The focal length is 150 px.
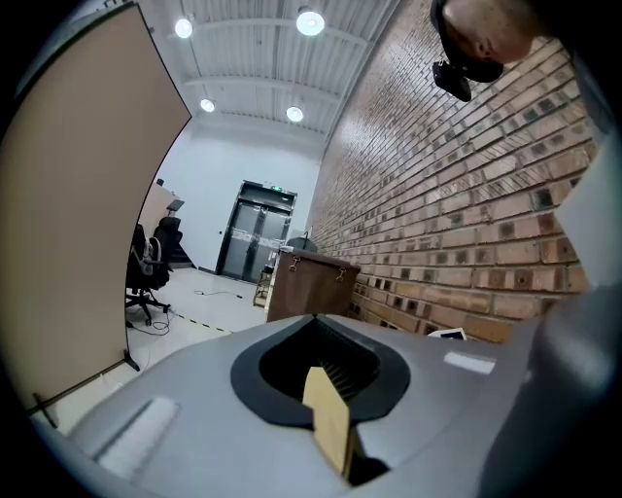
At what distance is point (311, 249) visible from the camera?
221.2cm

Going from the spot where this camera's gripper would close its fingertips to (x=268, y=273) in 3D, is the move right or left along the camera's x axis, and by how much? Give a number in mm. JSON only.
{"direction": "left", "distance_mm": 810}

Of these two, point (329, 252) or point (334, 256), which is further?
point (329, 252)

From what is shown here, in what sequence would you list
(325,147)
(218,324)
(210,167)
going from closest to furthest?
(218,324), (210,167), (325,147)

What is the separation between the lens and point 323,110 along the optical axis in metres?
3.752

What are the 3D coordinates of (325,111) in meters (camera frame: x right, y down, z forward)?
(0.441, -4.423, 3.765)

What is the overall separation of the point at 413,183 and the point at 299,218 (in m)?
4.080

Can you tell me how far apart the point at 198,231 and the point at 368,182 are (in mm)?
4745

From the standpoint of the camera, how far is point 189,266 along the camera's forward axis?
357.6 centimetres

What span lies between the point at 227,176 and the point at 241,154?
3.049 ft

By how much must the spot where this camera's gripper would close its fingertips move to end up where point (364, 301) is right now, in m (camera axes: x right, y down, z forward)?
(0.298, 0.258, 0.674)

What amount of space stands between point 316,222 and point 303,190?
211.6cm

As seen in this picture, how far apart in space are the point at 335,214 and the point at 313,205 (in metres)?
2.343

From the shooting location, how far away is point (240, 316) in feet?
6.493

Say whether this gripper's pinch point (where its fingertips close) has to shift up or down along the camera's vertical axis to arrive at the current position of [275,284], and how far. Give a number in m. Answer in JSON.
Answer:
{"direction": "down", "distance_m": 0.126}

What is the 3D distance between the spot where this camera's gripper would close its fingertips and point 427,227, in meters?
0.606

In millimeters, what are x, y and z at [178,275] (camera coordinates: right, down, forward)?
(-3014, 658, 2613)

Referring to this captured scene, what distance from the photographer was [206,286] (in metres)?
2.734

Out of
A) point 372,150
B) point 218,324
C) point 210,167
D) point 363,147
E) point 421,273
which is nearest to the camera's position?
point 421,273

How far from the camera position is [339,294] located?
0.701m

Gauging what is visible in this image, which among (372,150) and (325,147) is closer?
(372,150)

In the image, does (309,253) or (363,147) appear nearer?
(309,253)

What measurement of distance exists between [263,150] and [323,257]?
206.72 inches

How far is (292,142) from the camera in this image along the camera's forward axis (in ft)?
15.033

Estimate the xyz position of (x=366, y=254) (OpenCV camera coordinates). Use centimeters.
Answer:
(35.2, 4.9, 89.8)

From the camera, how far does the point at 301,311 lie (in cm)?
65.0

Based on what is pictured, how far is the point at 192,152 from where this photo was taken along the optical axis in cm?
372.5
